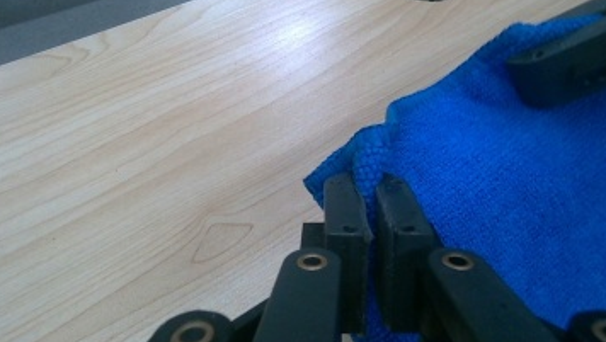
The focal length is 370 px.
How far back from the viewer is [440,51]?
25.5cm

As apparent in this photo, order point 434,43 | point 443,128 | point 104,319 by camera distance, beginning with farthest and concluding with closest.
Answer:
point 434,43, point 104,319, point 443,128

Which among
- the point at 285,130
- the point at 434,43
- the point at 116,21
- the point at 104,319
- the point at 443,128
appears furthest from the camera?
the point at 116,21

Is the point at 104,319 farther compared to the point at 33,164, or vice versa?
the point at 33,164

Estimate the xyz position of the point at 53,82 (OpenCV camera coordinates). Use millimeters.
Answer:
(-151, -54, 235)

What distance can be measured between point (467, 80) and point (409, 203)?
6.9cm

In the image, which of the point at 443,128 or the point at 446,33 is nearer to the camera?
the point at 443,128

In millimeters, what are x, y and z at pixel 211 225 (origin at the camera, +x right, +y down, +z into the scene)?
(-43, 26, 179)

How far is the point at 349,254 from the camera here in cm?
7.6

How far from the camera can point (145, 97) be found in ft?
0.747

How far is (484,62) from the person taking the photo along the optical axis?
12.5 centimetres

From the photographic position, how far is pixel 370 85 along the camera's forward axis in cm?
23.5

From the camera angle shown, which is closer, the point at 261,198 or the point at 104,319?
the point at 104,319

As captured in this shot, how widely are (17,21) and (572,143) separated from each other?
1.565 m

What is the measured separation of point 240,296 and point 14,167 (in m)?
0.139

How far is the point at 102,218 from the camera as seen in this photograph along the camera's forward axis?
0.181 m

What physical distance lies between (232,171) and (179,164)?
0.028m

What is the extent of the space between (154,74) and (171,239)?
0.386 feet

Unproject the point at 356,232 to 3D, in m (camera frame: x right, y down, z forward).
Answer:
(0.011, 0.013, 0.076)

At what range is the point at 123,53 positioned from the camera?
25.1 centimetres

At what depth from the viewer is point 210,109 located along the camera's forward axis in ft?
0.730

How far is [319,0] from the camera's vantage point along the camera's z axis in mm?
289
